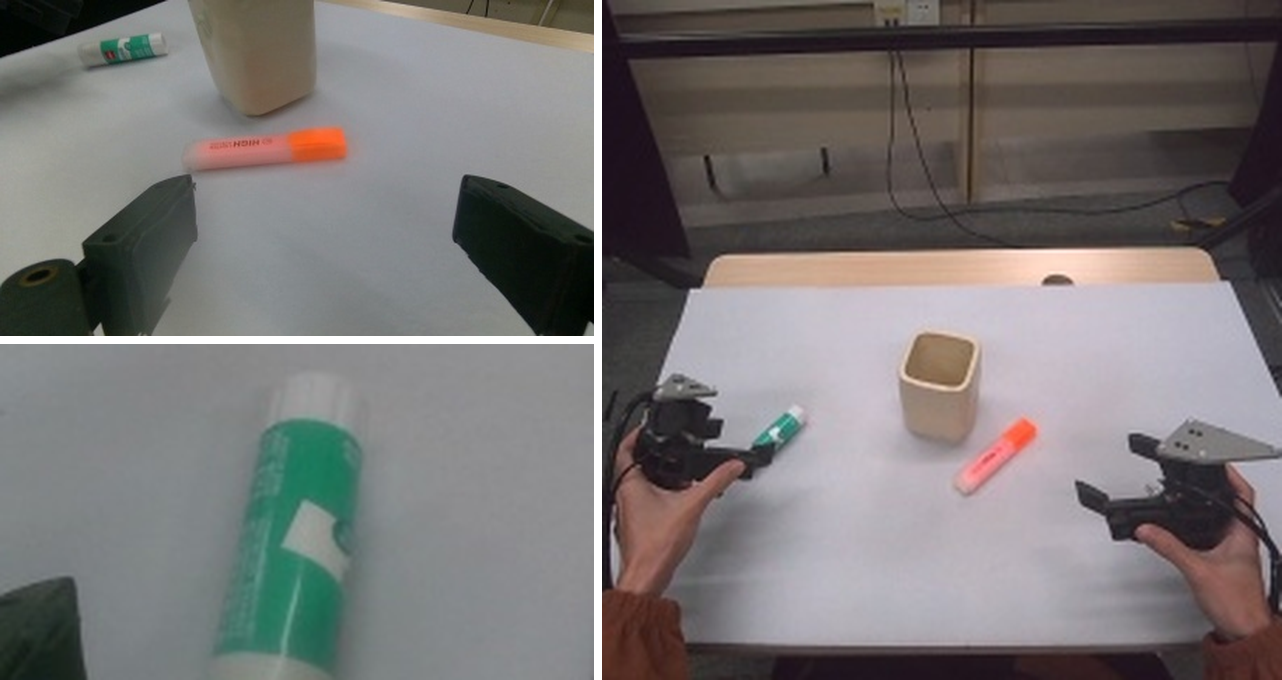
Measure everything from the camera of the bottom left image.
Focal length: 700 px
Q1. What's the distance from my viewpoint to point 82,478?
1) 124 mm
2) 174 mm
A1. 2

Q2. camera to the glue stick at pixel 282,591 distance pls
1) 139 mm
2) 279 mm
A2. 1

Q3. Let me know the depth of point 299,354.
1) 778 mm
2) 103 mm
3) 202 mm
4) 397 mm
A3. 3

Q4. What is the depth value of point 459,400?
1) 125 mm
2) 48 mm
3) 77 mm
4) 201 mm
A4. 4

